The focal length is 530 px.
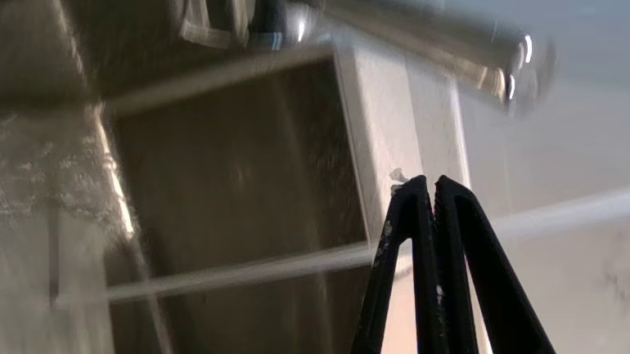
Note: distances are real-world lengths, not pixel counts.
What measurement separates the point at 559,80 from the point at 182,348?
42.0 cm

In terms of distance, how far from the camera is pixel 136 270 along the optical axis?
44.6cm

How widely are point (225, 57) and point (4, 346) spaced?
0.239m

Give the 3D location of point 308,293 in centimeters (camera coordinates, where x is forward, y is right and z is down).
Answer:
(40.6, -0.4, 8.9)

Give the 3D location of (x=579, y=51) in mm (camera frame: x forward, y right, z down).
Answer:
(480, 248, -118)

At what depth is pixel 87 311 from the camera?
0.414 metres

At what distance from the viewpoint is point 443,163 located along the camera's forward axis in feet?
1.764

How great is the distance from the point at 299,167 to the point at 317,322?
0.122 meters

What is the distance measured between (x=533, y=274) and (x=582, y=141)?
0.147m

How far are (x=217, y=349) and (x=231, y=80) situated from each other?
0.217m

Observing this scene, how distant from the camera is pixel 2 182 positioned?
371 millimetres

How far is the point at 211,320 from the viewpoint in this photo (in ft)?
1.439

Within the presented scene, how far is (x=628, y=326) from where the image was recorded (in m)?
0.508

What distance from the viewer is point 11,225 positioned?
372 mm

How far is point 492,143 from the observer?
1.709 feet

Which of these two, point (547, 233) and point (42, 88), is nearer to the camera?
point (42, 88)

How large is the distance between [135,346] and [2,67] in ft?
0.741

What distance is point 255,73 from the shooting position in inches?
15.23

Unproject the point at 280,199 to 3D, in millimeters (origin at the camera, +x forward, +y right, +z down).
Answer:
(400, -24, 18)

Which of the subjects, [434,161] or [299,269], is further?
[434,161]

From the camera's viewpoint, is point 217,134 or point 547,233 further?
point 547,233
